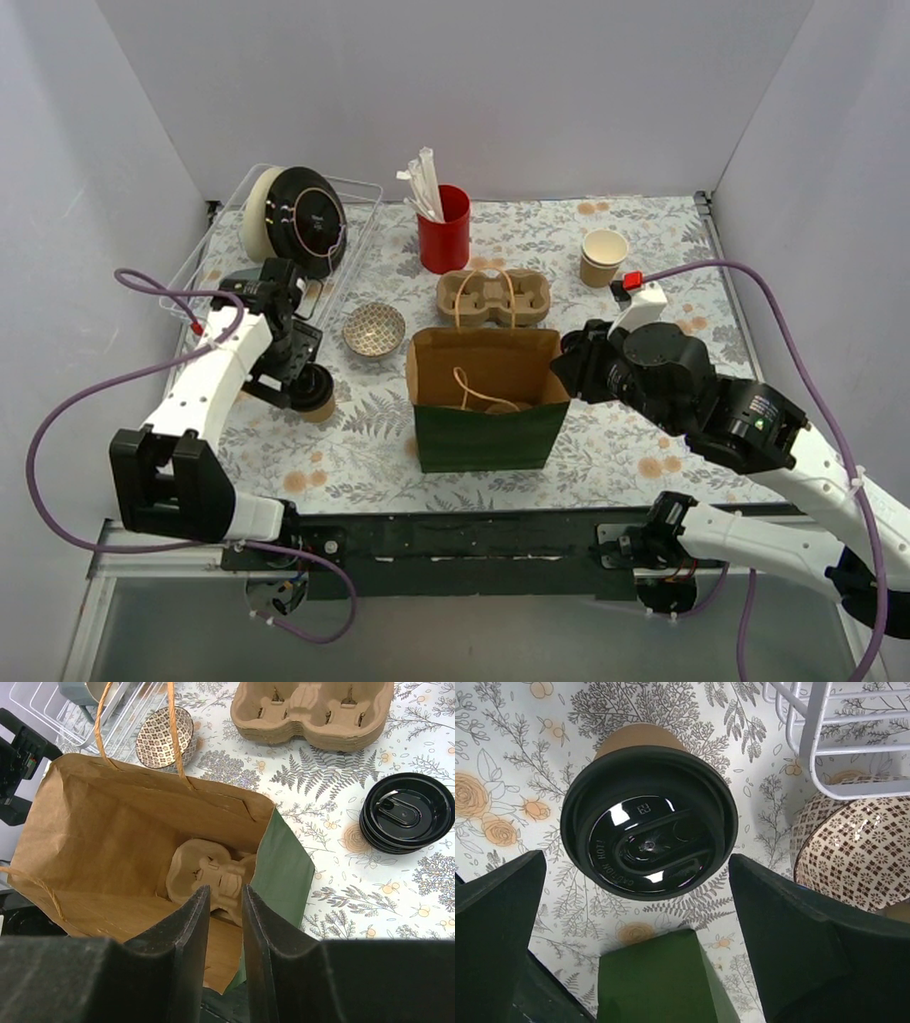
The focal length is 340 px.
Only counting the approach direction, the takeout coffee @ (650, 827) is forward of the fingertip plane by 0.5 inches.
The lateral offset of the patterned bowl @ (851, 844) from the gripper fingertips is 7.1 inches to the right.
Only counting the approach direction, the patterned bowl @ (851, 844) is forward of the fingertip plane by 3.3 inches.
